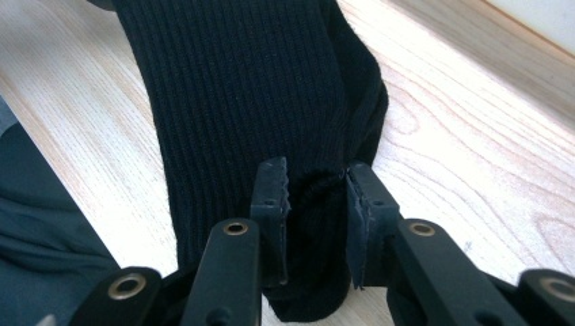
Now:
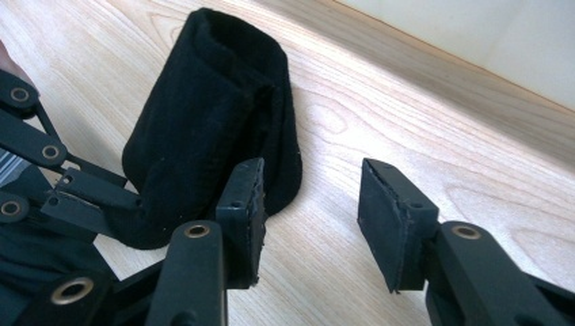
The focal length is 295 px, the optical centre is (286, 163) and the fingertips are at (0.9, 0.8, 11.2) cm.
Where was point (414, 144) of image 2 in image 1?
[501, 159]
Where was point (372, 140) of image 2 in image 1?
[448, 147]
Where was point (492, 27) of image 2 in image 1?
out of view
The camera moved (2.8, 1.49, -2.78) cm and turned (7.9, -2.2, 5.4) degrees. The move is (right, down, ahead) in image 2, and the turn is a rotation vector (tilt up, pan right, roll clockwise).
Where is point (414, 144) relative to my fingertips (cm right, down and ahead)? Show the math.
Same point in image 1: (501, 159)
Lens distortion: small
Corrected for the turn = (501, 159) rotated by (-7.9, 2.2, -5.4) degrees = (520, 179)
Shift in x = 520 - 414 = 106 px
Pixels from centre = 520 - 286 = 234 px
Depth = (focal length * move right - pixels from centre * move ahead) / shift = (295 * 2.8 - 234 * (-2.78)) / 106 = (826 - (-650.52)) / 106 = 1476.52 / 106 = 13.9 cm
Right of the camera = (x - centre x) * depth / focal length = (414 - 286) * 13.9 / 295 = 6.0 cm
Down from the camera = (y - centre y) * depth / focal length = (144 - 163) * 13.9 / 295 = -0.9 cm
From the fingertips = (right, down, depth) - fingertips = (6.0, -0.9, 13.9) - (0.9, 0.8, 11.2) = (5.1, -1.7, 2.7) cm
Is that point where the fingertips would close? no
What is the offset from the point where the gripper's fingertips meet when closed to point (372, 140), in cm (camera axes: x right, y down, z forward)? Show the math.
Same point in image 1: (448, 147)
Lens distortion: small
Corrected for the turn = (448, 147) rotated by (-7.9, 2.2, -5.4) degrees = (462, 172)
Shift in x = 462 - 372 = 90 px
Pixels from centre = 462 - 286 = 176 px
Depth = (focal length * move right - pixels from centre * move ahead) / shift = (295 * 2.8 - 176 * (-2.78)) / 90 = (826 - (-489.28)) / 90 = 1315.28 / 90 = 14.6 cm
Right of the camera = (x - centre x) * depth / focal length = (372 - 286) * 14.6 / 295 = 4.3 cm
Down from the camera = (y - centre y) * depth / focal length = (140 - 163) * 14.6 / 295 = -1.1 cm
From the fingertips = (right, down, depth) - fingertips = (4.3, -1.1, 14.6) - (0.9, 0.8, 11.2) = (3.4, -1.9, 3.4) cm
Is that point where the fingertips would close? no
